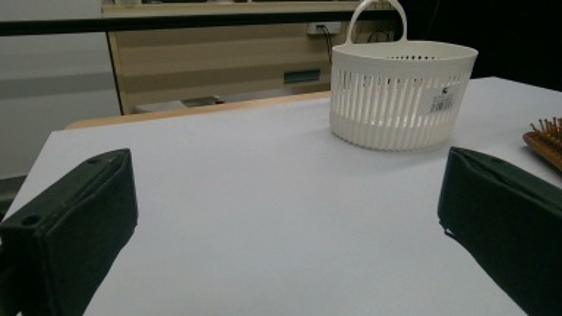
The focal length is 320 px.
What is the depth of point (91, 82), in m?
1.301
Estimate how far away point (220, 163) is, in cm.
33.2
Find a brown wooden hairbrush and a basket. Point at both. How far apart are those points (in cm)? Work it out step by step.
Brown wooden hairbrush: pixel (543, 139), depth ~ 32.1 cm
Basket: pixel (401, 78), depth ~ 30.9 cm
Difference in the image plane ~ 16.2 cm
Depth difference = 32.1 - 30.9 = 1.2 cm
Total distance = sqrt(difference in the image plane**2 + depth difference**2) = sqrt(16.2**2 + 1.2**2) = 16.2 cm
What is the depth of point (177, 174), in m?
0.312
